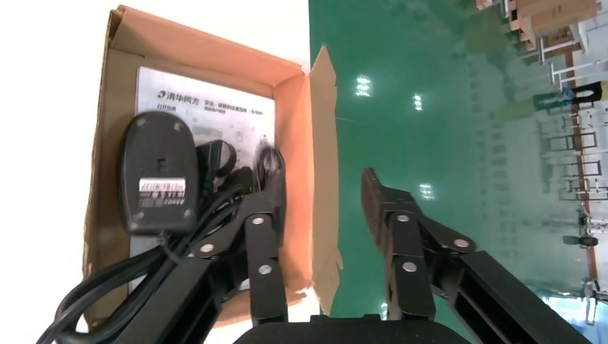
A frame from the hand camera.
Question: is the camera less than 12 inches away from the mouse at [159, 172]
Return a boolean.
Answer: True

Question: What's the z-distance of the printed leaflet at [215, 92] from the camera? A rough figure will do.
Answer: Approx. 12 inches.

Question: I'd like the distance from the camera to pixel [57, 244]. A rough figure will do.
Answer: Approx. 9 inches.

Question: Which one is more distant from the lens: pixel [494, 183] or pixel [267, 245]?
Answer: Pixel [494, 183].

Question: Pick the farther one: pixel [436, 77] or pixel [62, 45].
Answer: Pixel [436, 77].

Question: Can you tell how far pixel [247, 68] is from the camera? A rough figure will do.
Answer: Approx. 12 inches.

